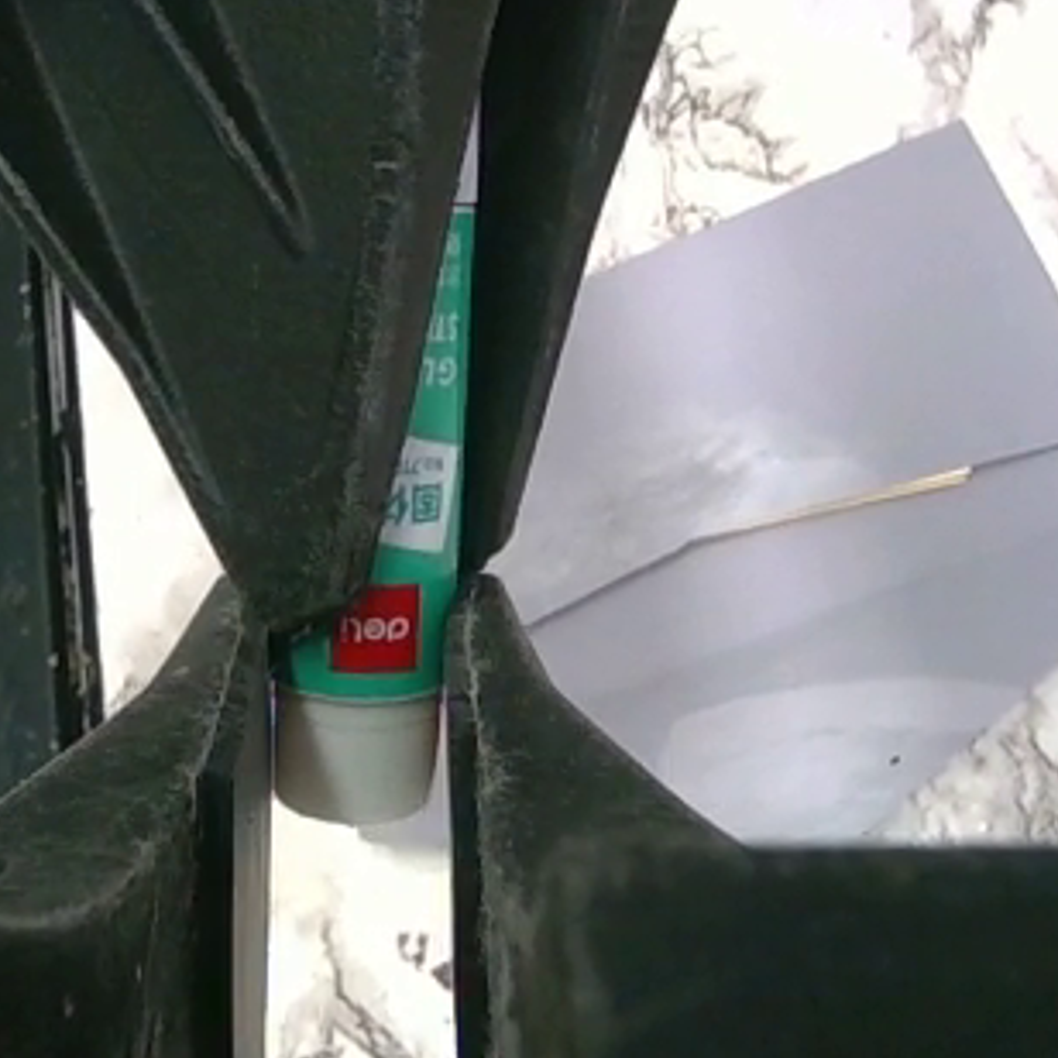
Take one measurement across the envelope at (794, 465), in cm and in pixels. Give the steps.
Actual span ≈ 15.3 cm
Endpoints: (673, 246), (954, 754)
Span in the image = √((954 − 673)² + (754 − 246)²) = 581 px
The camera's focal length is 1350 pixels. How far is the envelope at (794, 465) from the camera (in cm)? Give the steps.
Depth = focal length × actual span / span in the image = 1350 × 15.3 / 581 = 35.6 cm
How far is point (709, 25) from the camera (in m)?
0.40
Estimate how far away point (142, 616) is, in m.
0.40
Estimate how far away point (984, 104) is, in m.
0.37
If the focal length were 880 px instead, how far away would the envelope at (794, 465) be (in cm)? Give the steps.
Depth = focal length × actual span / span in the image = 880 × 15.3 / 581 = 23.2 cm
